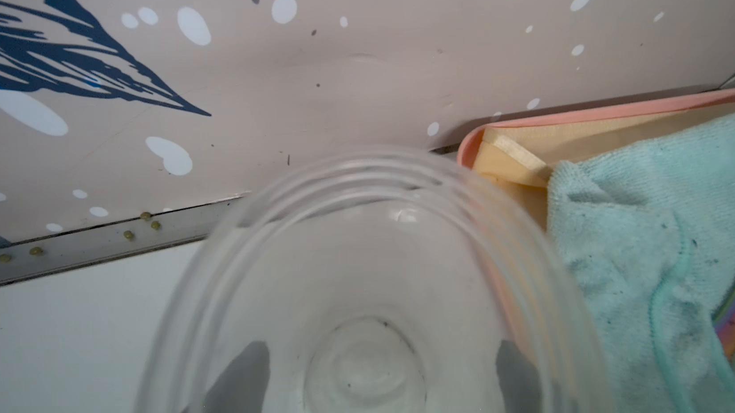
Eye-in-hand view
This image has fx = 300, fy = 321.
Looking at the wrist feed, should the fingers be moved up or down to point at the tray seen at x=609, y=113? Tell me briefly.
Up, in the image.
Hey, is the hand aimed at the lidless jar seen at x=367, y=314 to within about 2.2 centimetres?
No.
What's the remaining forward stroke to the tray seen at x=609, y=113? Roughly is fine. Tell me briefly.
Roughly 15 centimetres.
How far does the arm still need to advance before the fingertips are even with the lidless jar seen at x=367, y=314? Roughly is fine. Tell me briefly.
Approximately 5 centimetres.
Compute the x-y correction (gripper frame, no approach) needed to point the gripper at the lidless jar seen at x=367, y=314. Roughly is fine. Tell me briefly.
It's 1 centimetre to the left and 4 centimetres down.
